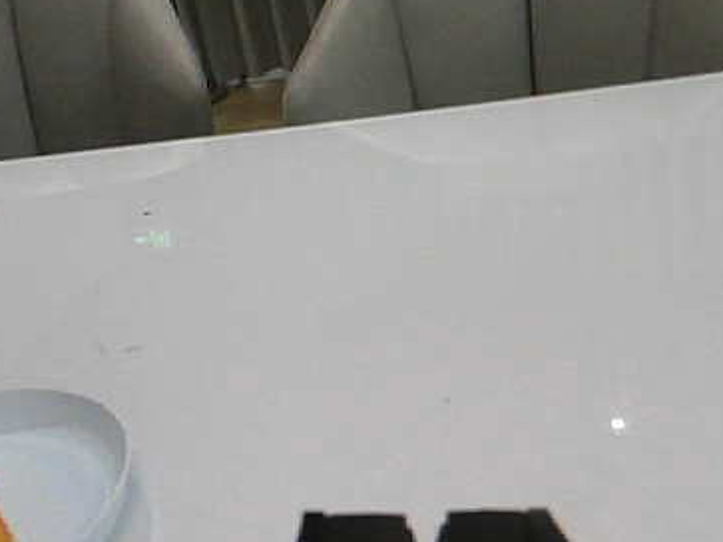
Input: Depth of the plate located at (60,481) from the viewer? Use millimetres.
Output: The plate located at (60,481) sits about 457 mm away.
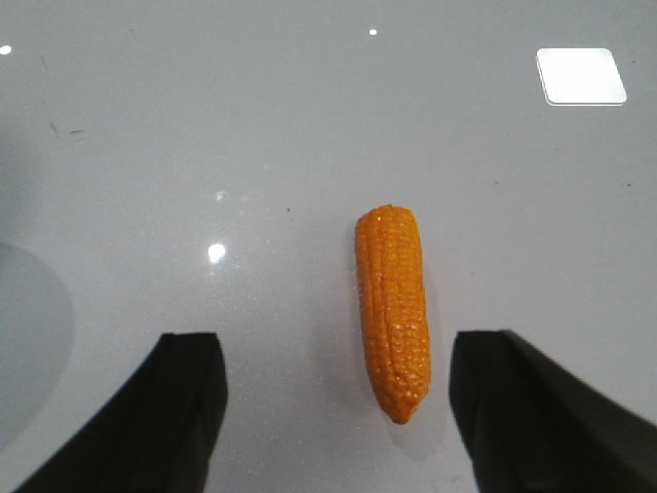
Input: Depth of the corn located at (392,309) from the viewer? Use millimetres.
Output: The corn located at (392,309) sits about 296 mm away.
